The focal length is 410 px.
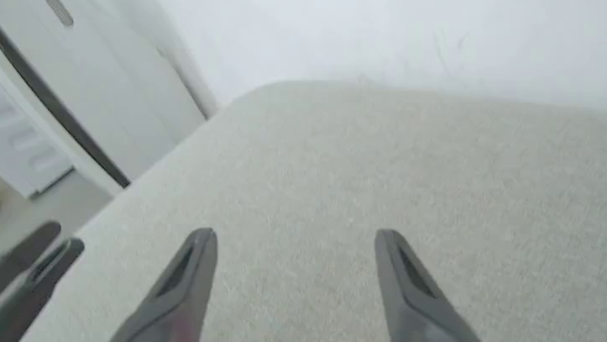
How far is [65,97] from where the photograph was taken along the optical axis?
919mm

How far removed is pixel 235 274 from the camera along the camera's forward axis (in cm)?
32.6

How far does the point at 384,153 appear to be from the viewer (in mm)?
376

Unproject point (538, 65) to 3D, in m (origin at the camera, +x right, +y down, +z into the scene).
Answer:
(0.282, -0.126, 0.503)

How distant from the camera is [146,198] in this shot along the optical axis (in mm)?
469

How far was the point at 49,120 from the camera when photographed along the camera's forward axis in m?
0.912

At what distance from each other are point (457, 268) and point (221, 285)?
17.7cm

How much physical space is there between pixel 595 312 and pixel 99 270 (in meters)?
0.408

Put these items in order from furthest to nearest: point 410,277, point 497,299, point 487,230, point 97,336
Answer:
1. point 97,336
2. point 487,230
3. point 497,299
4. point 410,277

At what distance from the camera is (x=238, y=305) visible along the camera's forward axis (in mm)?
303

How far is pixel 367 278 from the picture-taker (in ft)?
0.916

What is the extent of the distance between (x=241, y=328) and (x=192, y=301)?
22.2 cm

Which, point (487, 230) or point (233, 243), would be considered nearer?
point (487, 230)

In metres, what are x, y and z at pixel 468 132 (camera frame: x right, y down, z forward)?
(0.144, -0.033, 0.366)

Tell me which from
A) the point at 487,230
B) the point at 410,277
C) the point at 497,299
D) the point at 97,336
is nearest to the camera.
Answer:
the point at 410,277

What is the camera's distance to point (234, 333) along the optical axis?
0.288 metres

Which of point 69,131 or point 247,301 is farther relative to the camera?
point 69,131

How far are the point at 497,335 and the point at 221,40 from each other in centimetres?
85.2

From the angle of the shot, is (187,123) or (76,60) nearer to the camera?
(76,60)

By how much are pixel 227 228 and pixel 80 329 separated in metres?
0.163

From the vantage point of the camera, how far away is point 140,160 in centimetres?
110.1

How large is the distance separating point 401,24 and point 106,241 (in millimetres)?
474

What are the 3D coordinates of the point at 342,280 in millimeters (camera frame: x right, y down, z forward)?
(26, 76, 285)
